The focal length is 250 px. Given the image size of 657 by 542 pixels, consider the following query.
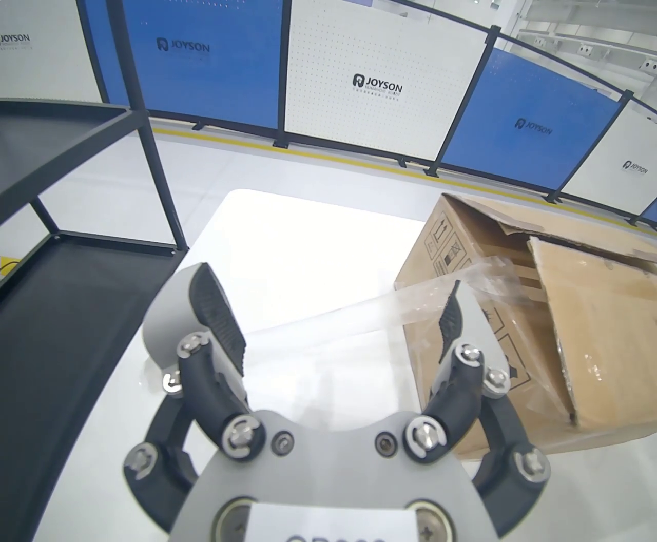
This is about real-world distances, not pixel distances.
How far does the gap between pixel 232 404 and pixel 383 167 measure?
8.562 feet

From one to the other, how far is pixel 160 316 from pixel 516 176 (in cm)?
344.7

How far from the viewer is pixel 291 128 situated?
2.198 meters

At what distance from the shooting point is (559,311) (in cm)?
14.3

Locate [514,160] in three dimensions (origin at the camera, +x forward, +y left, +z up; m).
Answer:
(2.485, -1.897, 1.169)

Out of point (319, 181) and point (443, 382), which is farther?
point (319, 181)

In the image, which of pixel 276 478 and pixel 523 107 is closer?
pixel 276 478

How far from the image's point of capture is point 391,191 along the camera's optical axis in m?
2.105

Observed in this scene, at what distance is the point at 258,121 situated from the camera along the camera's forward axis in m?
2.147

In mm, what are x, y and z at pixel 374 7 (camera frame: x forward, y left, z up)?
(1620, -288, 1882)

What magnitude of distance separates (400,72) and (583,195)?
2.727 m

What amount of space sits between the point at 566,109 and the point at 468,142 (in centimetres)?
94.0

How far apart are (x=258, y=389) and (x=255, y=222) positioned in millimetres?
288

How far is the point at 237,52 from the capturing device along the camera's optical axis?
176.5cm

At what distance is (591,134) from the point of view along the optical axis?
2.234 m

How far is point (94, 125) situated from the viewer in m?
0.388

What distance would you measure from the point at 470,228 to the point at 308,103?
91.39 inches

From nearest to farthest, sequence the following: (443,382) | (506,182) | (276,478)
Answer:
(276,478)
(443,382)
(506,182)

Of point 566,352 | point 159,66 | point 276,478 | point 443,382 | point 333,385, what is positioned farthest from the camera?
point 159,66

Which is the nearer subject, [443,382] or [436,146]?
[443,382]

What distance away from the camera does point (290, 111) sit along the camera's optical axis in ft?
6.872

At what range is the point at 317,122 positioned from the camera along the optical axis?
216.7 cm

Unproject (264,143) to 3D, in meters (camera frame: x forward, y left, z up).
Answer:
(2.260, 0.654, 1.194)
